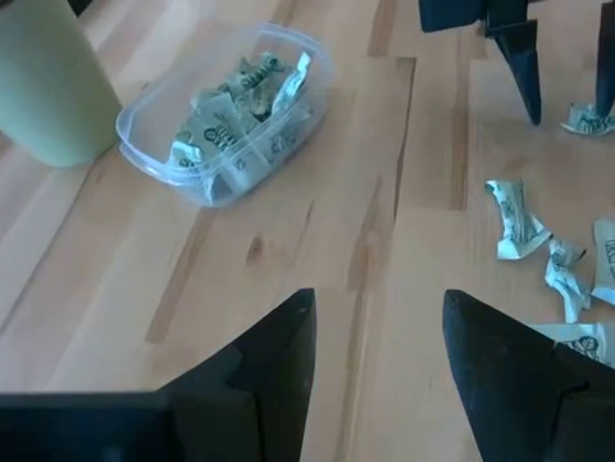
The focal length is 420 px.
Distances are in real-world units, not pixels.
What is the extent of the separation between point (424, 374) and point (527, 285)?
7.7 centimetres

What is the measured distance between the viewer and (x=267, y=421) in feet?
0.205

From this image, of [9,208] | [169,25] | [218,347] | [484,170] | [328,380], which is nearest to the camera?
[328,380]

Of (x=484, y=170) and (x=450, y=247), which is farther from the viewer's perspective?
(x=484, y=170)

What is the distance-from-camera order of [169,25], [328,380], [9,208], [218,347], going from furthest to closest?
[169,25] → [9,208] → [218,347] → [328,380]

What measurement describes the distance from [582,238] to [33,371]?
12.65 inches

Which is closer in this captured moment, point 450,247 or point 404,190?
point 450,247

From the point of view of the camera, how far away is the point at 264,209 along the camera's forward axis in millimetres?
278

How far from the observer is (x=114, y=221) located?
294 mm

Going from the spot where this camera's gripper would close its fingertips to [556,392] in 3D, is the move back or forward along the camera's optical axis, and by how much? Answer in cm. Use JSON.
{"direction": "back", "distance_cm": 5.2}

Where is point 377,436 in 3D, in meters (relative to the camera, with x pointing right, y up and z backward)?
(0.033, -0.097, -0.192)

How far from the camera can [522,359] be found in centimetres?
6.5

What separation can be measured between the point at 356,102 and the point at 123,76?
0.217 m

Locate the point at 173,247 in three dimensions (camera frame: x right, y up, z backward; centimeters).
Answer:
(-8.5, -1.0, -27.3)

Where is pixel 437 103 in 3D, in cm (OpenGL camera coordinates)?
(9.9, 9.7, -30.8)

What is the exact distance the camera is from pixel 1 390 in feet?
0.782

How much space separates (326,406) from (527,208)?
0.543ft

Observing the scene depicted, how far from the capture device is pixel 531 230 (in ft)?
0.751

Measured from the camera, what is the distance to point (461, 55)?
334 millimetres

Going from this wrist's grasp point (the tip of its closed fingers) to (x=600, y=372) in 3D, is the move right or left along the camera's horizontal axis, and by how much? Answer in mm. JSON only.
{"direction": "right", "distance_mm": 26}

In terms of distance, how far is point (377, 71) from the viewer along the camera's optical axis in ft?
1.115

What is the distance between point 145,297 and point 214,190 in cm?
7.7

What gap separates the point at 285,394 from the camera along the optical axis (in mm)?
72

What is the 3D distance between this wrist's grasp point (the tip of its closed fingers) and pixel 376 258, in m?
0.139

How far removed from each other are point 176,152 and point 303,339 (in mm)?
244

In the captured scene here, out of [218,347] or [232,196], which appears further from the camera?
[232,196]

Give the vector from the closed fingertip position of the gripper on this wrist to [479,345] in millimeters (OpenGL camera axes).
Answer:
(15, -3, 28)
